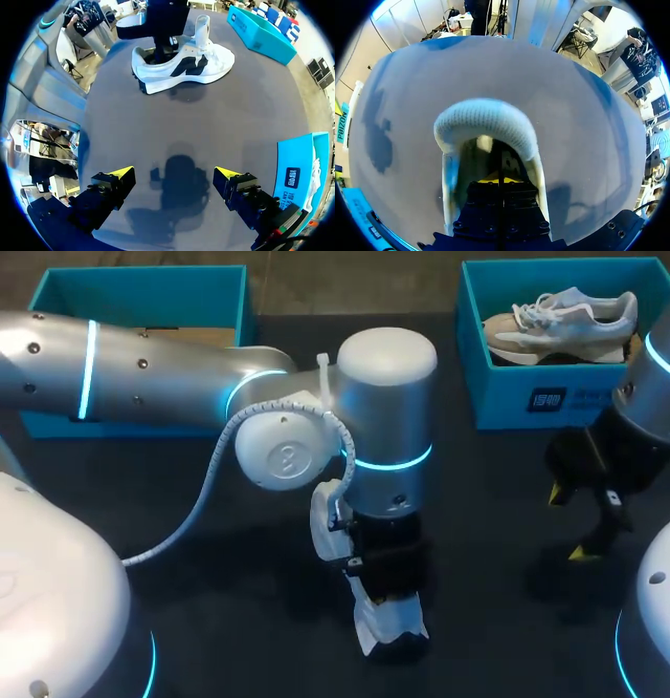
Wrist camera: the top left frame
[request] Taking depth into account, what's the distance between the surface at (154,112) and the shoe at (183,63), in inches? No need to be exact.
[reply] 5 inches
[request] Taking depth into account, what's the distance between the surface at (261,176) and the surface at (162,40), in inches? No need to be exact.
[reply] 15 inches
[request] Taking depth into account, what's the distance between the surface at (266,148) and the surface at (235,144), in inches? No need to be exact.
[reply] 4 inches
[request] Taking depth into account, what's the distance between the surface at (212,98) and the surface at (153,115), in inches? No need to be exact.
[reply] 6 inches
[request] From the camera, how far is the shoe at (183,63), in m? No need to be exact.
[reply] 0.21 metres
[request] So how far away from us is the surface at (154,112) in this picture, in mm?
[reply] 269 millimetres
